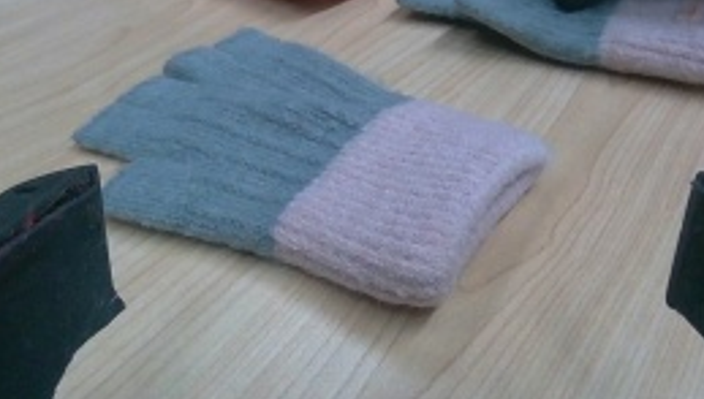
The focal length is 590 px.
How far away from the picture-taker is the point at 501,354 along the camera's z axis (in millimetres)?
148

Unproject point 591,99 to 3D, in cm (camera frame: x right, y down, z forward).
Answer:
(9.3, -4.0, 23.2)

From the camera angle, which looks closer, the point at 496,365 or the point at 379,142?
the point at 496,365

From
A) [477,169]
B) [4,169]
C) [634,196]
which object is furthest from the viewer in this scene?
[4,169]

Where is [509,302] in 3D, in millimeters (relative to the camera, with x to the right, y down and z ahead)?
(42, 27, 159)

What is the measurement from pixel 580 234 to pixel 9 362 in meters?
0.153

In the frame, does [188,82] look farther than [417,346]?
Yes

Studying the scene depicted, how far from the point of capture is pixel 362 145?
0.187 m

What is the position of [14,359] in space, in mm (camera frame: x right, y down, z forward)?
(-41, 19, 71)

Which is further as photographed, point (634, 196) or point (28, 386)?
point (634, 196)

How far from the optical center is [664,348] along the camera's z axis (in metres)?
0.148

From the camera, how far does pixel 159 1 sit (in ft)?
1.065

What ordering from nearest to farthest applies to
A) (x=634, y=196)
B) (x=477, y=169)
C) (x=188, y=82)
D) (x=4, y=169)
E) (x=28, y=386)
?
1. (x=28, y=386)
2. (x=477, y=169)
3. (x=634, y=196)
4. (x=4, y=169)
5. (x=188, y=82)

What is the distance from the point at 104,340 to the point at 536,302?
11.4cm

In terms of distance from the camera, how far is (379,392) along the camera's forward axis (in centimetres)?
14.1

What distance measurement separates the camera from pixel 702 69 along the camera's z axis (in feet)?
0.751

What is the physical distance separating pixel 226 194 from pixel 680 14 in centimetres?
20.7

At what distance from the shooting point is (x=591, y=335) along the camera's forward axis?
0.151 m

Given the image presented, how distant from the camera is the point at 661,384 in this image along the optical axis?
141 mm

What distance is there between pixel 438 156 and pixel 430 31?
12.9 cm

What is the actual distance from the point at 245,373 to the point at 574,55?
0.611 feet

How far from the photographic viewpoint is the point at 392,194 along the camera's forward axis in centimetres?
16.6

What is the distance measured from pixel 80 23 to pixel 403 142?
0.219m
